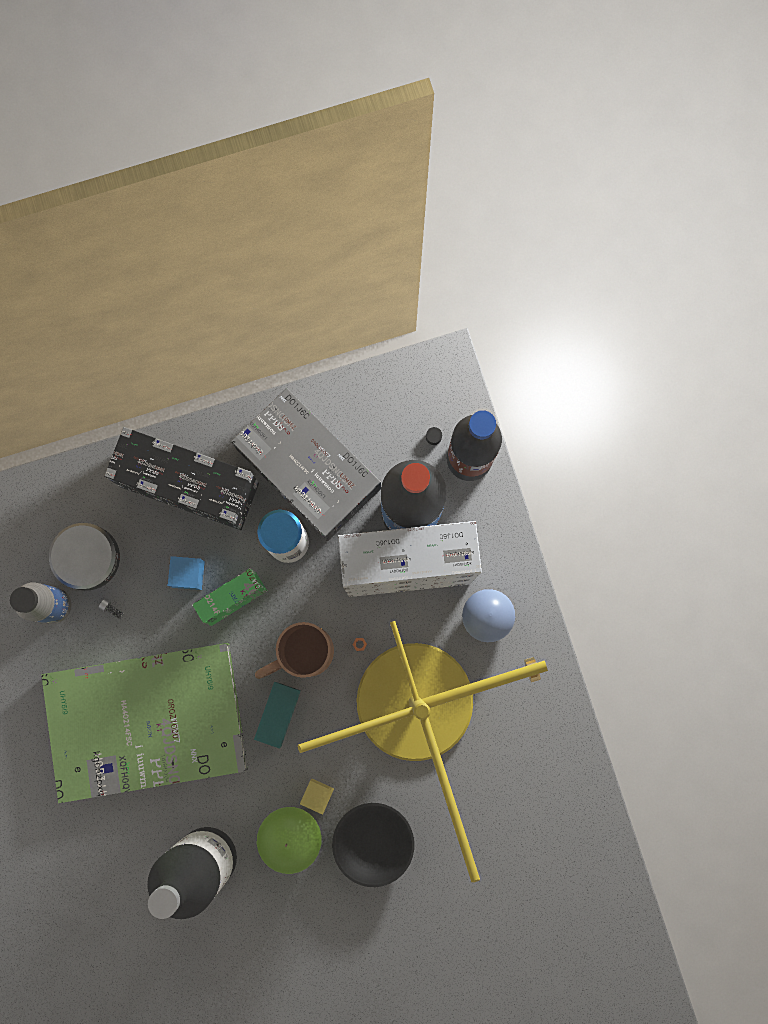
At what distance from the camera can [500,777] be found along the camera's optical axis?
154.6 centimetres

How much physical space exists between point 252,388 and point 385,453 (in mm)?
819

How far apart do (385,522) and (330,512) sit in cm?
7.1

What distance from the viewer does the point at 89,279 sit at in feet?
5.298

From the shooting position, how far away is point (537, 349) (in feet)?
7.768

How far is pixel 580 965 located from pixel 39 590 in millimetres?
810

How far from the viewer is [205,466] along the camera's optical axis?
150.2 centimetres

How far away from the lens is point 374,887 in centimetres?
153.0

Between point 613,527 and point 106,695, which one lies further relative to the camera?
point 613,527

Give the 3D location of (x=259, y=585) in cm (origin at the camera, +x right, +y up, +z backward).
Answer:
(-15.4, -9.1, -150.5)

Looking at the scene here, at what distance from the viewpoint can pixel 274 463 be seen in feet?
5.037

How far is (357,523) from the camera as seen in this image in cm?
158.8

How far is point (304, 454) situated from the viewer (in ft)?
5.042

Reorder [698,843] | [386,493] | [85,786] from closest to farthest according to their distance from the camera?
1. [386,493]
2. [85,786]
3. [698,843]

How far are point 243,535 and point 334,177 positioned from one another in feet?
1.543

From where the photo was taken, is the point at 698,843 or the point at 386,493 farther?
the point at 698,843

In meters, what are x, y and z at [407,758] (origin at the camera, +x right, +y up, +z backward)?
(0.030, -0.310, -1.536)

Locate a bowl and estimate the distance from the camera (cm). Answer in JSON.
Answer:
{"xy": [373, 845], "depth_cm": 153.2}
